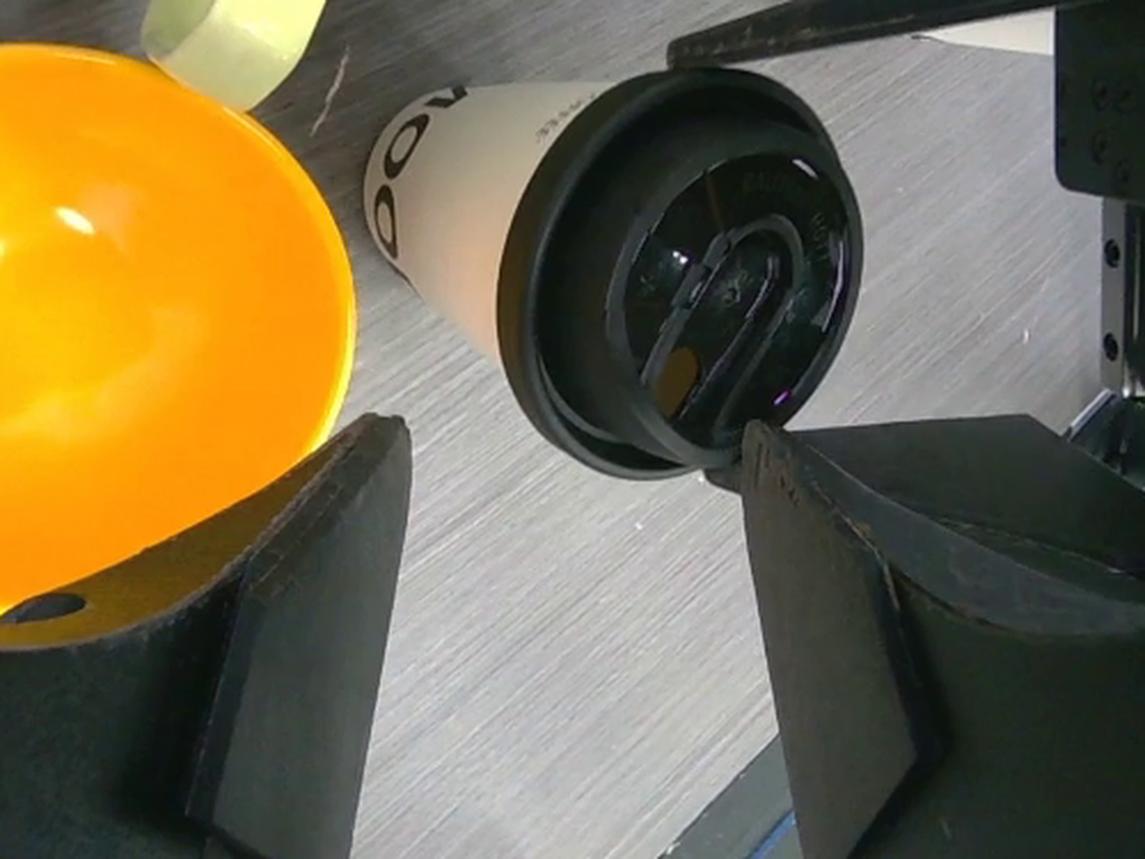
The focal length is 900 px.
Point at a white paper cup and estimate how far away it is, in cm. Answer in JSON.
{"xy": [541, 211], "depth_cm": 16.4}
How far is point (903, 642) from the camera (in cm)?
7.4
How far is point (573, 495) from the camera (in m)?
0.334
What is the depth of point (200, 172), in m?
0.193
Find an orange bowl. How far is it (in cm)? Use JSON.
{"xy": [111, 310], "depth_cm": 20.5}
